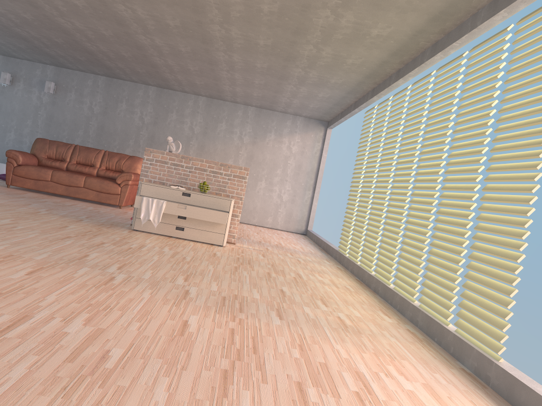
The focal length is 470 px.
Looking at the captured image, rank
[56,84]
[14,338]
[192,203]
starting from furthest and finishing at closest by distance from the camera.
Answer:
[56,84]
[192,203]
[14,338]

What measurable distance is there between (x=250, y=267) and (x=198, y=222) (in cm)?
134

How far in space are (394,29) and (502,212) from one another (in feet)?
7.30

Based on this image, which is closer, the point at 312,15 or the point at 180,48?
the point at 312,15

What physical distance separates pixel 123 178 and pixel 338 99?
3887 millimetres

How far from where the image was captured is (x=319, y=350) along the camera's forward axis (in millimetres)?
2607

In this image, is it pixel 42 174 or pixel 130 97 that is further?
pixel 130 97

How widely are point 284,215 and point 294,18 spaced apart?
5.94 metres

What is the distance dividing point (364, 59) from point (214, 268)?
289cm

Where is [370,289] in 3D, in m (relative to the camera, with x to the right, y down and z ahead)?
(1.04, 0.90, 4.90)

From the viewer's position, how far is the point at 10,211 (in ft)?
18.0

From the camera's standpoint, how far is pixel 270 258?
574 centimetres

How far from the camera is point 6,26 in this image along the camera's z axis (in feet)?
23.1

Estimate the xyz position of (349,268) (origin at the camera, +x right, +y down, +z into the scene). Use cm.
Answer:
(99, 83, 593)

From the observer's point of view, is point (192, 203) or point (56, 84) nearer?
point (192, 203)

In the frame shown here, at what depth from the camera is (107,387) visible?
171 cm

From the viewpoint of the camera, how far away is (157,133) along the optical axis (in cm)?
982

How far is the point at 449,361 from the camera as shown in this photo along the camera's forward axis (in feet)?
9.42

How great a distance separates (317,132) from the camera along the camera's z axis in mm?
10012

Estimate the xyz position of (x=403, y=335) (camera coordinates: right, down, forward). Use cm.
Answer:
(92, 93, 328)

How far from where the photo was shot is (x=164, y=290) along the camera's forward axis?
10.7 feet

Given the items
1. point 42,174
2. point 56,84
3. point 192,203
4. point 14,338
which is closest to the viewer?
point 14,338

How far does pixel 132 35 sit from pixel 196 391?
545cm
